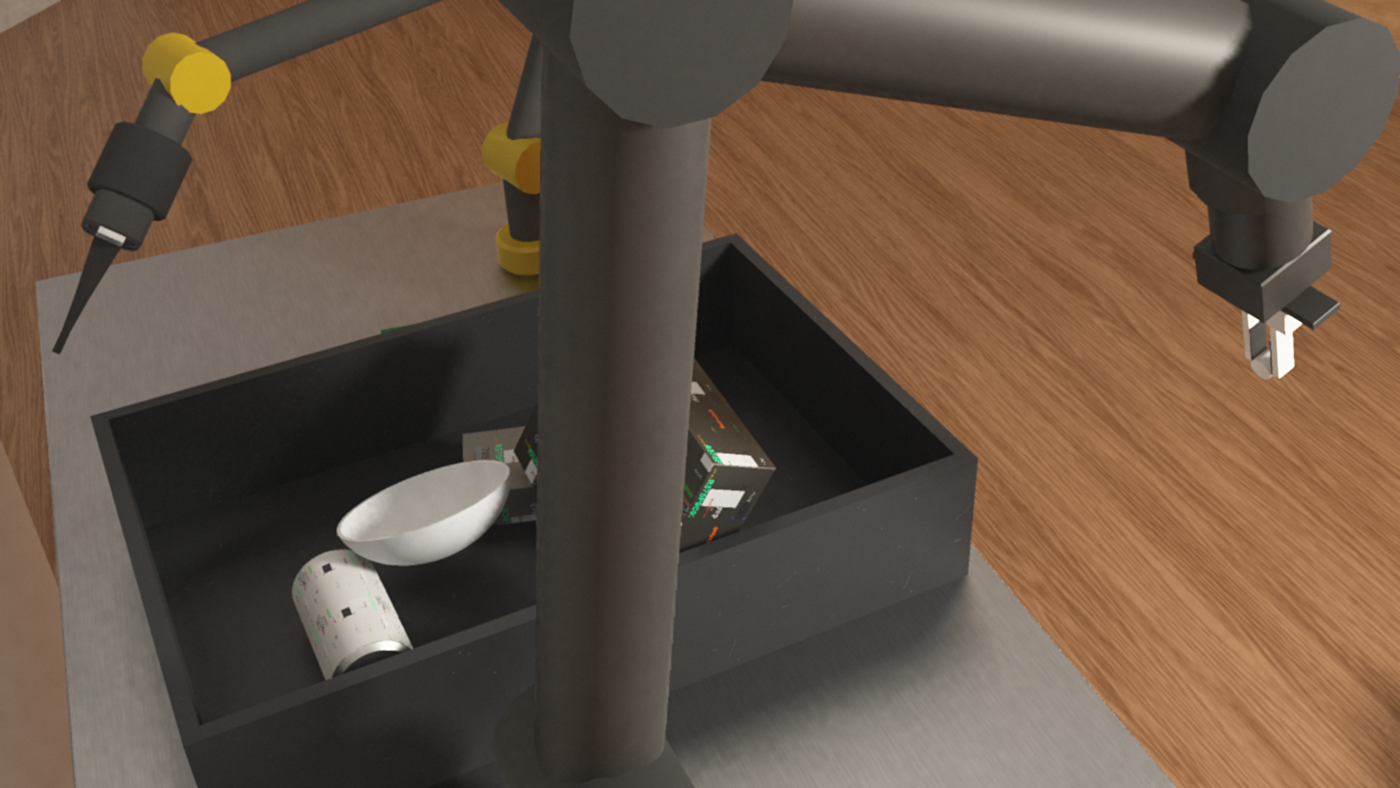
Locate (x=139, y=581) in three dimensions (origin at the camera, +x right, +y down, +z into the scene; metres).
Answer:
(-0.399, 0.134, 1.076)

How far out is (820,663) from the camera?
1149 millimetres

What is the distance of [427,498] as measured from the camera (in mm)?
1258

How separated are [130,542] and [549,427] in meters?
0.490

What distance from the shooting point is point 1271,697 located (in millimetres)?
1931

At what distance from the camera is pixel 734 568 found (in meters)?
1.093

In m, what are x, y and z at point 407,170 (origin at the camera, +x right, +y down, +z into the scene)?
(-0.625, -0.478, 3.228)

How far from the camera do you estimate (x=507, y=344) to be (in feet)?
4.525

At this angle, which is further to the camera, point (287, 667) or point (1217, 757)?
point (1217, 757)

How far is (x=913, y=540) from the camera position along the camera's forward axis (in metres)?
1.169

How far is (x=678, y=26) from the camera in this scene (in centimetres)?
62.8

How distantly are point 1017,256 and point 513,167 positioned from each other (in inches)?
59.55

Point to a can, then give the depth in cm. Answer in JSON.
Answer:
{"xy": [347, 613], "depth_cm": 111.5}

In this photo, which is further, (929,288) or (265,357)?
(929,288)

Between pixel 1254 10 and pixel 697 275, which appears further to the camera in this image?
pixel 1254 10

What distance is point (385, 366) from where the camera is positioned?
133.2 cm

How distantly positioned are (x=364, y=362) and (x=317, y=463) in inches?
4.23

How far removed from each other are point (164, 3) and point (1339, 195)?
3007 millimetres
